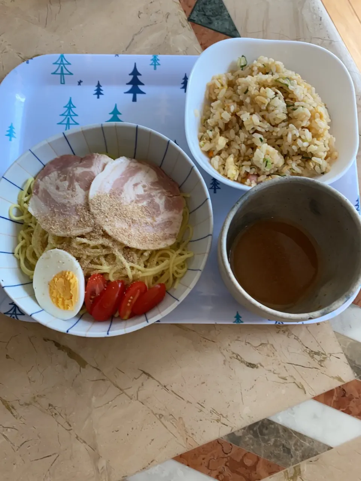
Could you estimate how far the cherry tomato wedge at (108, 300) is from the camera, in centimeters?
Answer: Approx. 39.8 cm
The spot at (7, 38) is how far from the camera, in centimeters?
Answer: Approx. 49.0 cm
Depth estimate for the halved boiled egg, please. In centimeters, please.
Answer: Approx. 40.0 cm
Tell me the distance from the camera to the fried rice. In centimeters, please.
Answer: Approx. 42.7 cm
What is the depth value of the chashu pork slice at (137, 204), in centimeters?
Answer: Approx. 42.4 cm
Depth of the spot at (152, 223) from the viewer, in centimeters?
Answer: Approx. 42.3 cm
